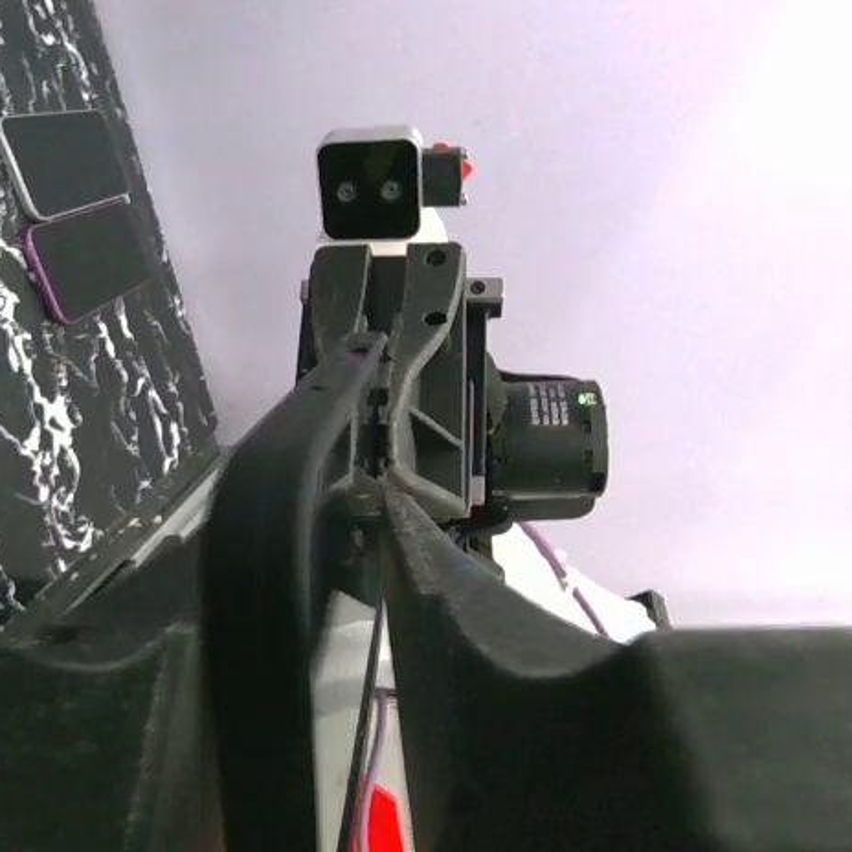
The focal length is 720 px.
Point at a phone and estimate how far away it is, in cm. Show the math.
Location: (61, 155)
Opposite edges: (49, 113), (78, 210)
Apparent size = √((78 − 49)² + (210 − 113)²) = 101 px
Real size ≈ 7.4 cm
Depth = focal length × real size / apparent size = 720 × 7.4 / 101 = 52.8 cm
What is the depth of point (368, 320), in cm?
26.5
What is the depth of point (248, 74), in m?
0.650
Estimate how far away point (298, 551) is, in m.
0.094
